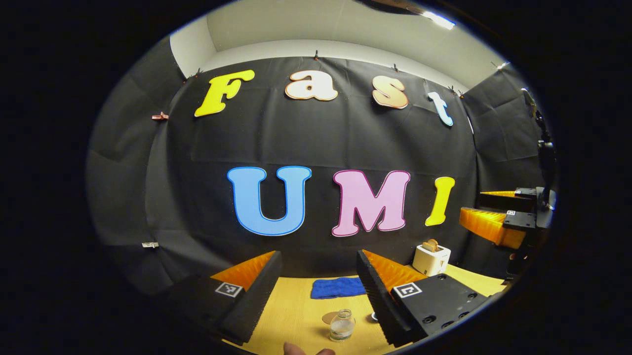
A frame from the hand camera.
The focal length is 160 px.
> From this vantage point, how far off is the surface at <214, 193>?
55.2 cm
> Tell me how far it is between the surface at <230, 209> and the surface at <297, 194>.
28.7 cm
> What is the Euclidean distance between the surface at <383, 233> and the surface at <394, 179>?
27.5 cm
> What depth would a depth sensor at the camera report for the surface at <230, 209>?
56.2 cm
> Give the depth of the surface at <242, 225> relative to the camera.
57.0 cm
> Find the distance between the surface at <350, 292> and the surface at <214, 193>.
74.6 cm
